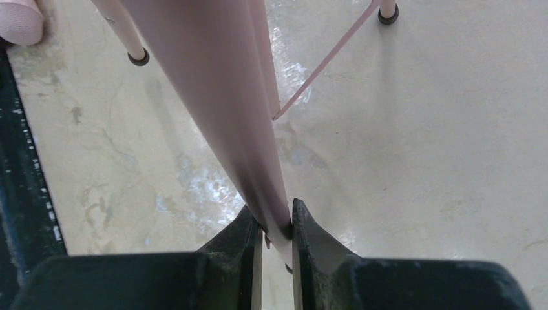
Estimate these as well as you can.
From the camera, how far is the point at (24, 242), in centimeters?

approx. 35.6 centimeters

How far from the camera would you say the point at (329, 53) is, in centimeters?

approx. 30.0 centimeters

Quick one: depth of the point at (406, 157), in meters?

approx. 0.287 meters

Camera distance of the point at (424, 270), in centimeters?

approx. 3.9 centimeters

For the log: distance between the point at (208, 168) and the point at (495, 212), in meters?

approx. 0.301 meters

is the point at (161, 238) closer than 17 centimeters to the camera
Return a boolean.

false

